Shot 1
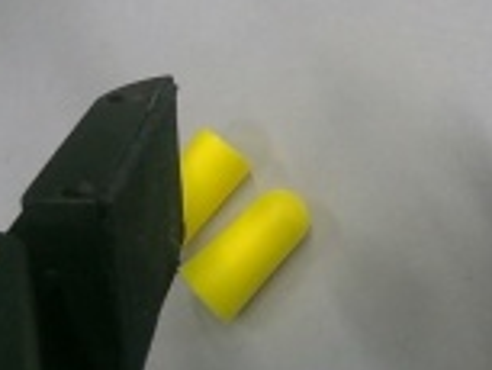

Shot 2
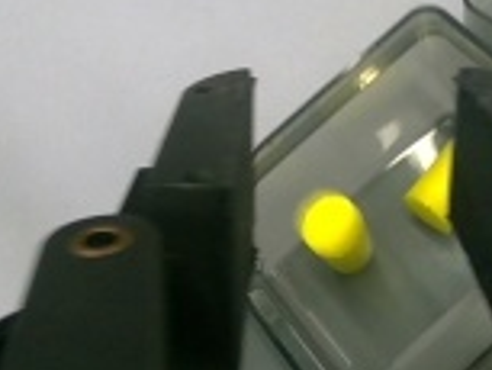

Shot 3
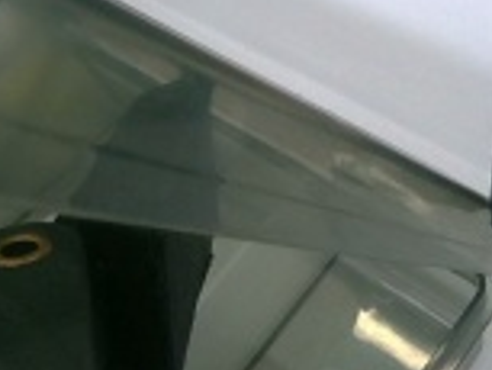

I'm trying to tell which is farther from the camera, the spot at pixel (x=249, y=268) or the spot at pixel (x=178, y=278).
spot at pixel (x=249, y=268)
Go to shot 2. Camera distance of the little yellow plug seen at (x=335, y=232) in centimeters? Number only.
14.6
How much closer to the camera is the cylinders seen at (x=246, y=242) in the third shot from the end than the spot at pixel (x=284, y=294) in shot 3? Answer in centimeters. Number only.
7.3
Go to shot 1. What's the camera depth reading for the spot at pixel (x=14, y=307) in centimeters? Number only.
6.8
